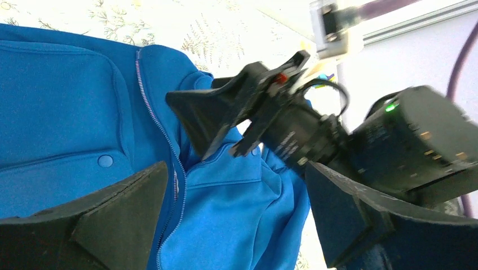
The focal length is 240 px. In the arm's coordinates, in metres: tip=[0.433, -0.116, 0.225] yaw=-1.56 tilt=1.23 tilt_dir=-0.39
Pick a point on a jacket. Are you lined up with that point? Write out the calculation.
Jacket: pixel (90, 126)
Going straight down, the gripper lands at: (114, 173)
Gap right in the image: about -0.029 m
Gap up in the image: about 0.051 m
Image right, in the arm's axes = (cos(yaw), sin(yaw)) = (cos(-1.56), sin(-1.56)) = (0.011, -1.000)
Image up, in the arm's axes = (-sin(yaw), cos(yaw)) = (1.000, 0.011)
Move = gap right * image right + gap up * image up = -0.029 * (0.011, -1.000) + 0.051 * (1.000, 0.011) = (0.051, 0.030) m
Target = tip + move = (0.433, -0.116) + (0.051, 0.030) = (0.484, -0.086) m
Length of the move = sqrt(0.051^2 + 0.030^2) = 0.059 m
Lined up (within 0.02 m)? 0.059 >= 0.02, so no
